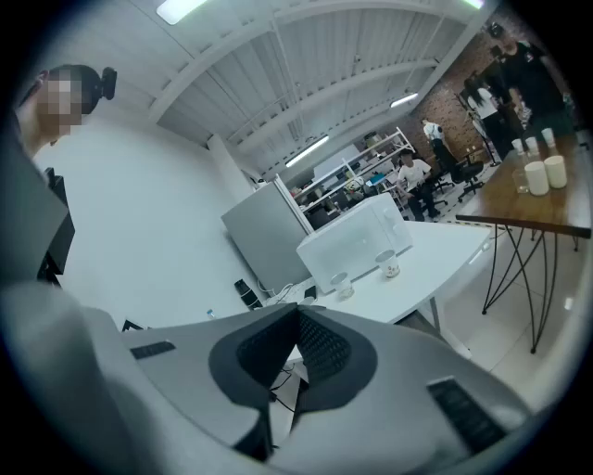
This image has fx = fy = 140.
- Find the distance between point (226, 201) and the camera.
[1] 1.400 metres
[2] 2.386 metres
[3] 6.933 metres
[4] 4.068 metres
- [1]
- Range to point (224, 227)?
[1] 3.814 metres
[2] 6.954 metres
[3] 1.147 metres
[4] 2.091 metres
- [3]
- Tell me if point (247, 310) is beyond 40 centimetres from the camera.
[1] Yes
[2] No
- [1]
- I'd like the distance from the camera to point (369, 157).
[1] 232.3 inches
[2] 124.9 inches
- [2]
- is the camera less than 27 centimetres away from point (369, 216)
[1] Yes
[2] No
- [2]
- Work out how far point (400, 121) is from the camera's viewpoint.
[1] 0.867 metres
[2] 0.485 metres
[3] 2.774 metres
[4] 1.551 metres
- [3]
